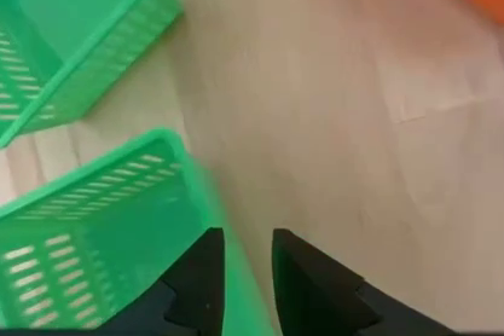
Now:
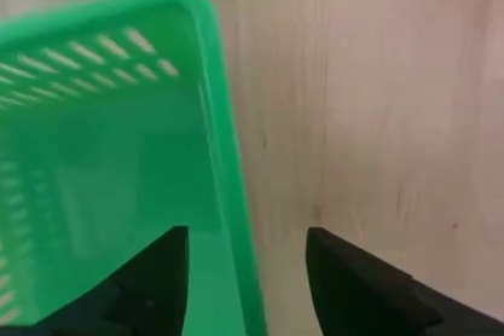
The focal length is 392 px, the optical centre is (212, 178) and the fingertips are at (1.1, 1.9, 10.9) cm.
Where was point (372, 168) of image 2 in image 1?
[333, 201]
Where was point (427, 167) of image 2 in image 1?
[371, 192]
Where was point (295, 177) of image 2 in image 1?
[281, 218]
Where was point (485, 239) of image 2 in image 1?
[434, 237]
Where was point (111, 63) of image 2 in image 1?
[141, 173]
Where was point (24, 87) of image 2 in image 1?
[95, 198]
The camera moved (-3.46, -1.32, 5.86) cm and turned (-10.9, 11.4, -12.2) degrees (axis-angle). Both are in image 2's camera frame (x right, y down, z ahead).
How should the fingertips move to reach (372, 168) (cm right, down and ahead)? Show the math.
In image 1: (333, 201)
Lens distortion: small
Corrected for the turn = (333, 201) rotated by (10.9, -11.4, 12.2) degrees = (253, 143)
Shift in x = 253 - 372 = -119 px
Pixels from centre = 253 - 212 = 41 px
Depth = (focal length * move right - pixels from centre * move ahead) / shift = (392 * (-3.46) - 41 * 5.86) / (-119) = (-1356.32 - 240.26) / (-119) = -1596.58 / (-119) = 13.4 cm
Right of the camera = (x - centre x) * depth / focal length = (372 - 212) * 13.4 / 392 = 5.5 cm
Down from the camera = (y - centre y) * depth / focal length = (168 - 178) * 13.4 / 392 = -0.3 cm
From the fingertips = (right, down, depth) - fingertips = (5.5, -0.3, 13.4) - (1.1, 1.9, 10.9) = (4.4, -2.2, 2.5) cm
Between the fingers? no
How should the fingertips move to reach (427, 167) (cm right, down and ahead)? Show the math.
In image 1: (371, 192)
Lens distortion: small
Corrected for the turn = (371, 192) rotated by (10.9, -11.4, 12.2) degrees = (288, 142)
Shift in x = 288 - 427 = -139 px
Pixels from centre = 288 - 212 = 76 px
Depth = (focal length * move right - pixels from centre * move ahead) / shift = (392 * (-3.46) - 76 * 5.86) / (-139) = (-1356.32 - 445.36) / (-139) = -1801.68 / (-139) = 13.0 cm
Right of the camera = (x - centre x) * depth / focal length = (427 - 212) * 13.0 / 392 = 7.1 cm
Down from the camera = (y - centre y) * depth / focal length = (167 - 178) * 13.0 / 392 = -0.4 cm
From the fingertips = (right, down, depth) - fingertips = (7.1, -0.4, 13.0) - (1.1, 1.9, 10.9) = (6.0, -2.3, 2.1) cm
Between the fingers? no
